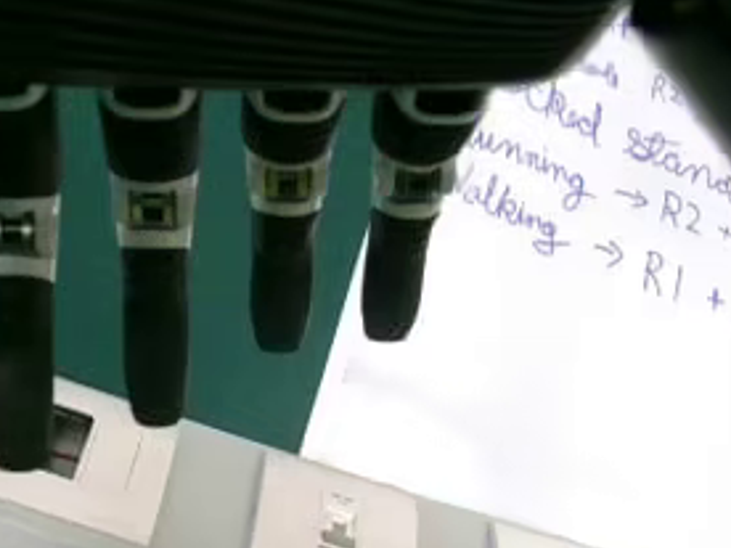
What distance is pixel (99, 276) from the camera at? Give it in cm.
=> 47.8 cm
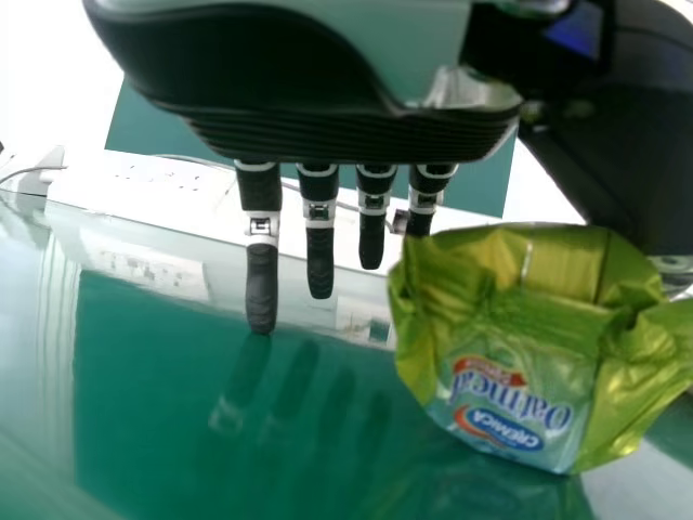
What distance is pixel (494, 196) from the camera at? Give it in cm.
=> 46.3 cm
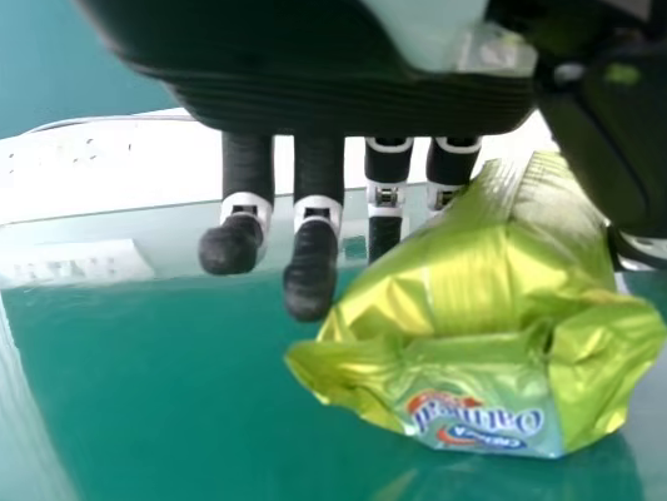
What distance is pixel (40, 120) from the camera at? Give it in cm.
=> 44.7 cm
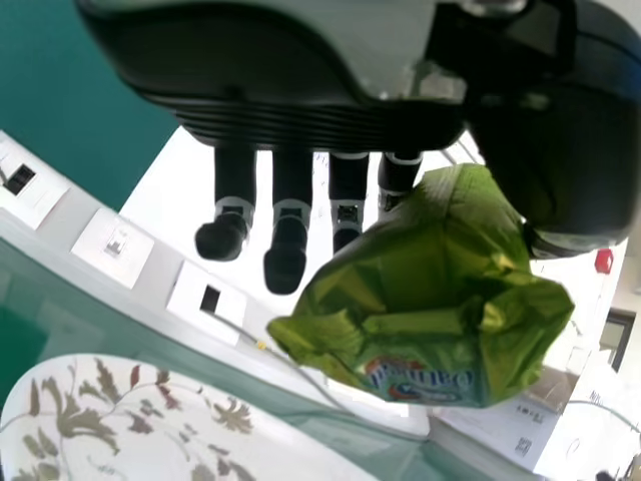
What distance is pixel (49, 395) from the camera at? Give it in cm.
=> 15.0 cm
